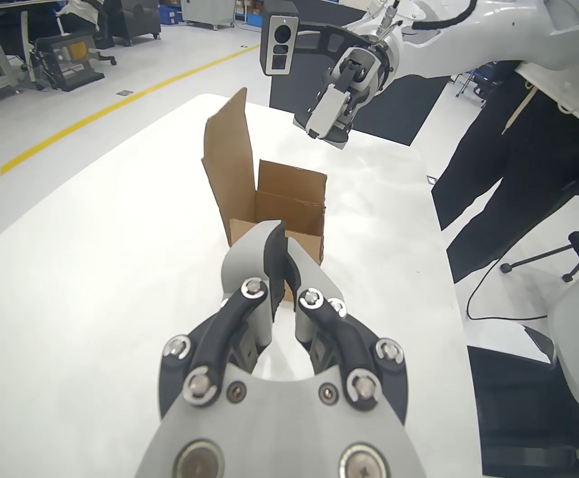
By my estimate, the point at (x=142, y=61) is 260.4cm from the camera.
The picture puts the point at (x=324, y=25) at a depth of 23.6cm.
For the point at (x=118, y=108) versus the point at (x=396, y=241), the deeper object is the point at (x=118, y=108).
